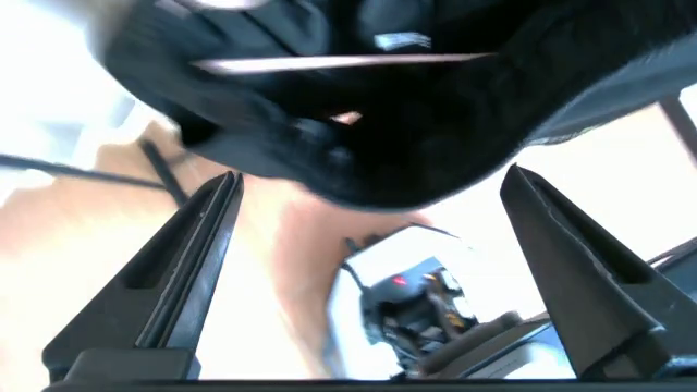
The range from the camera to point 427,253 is 103.4 cm.
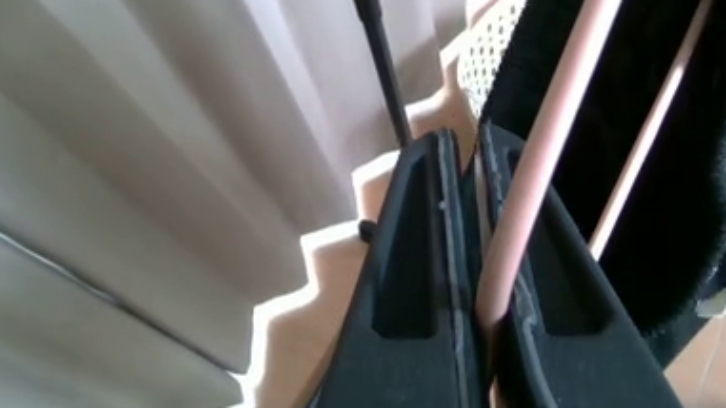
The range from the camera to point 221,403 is 131.9 cm.
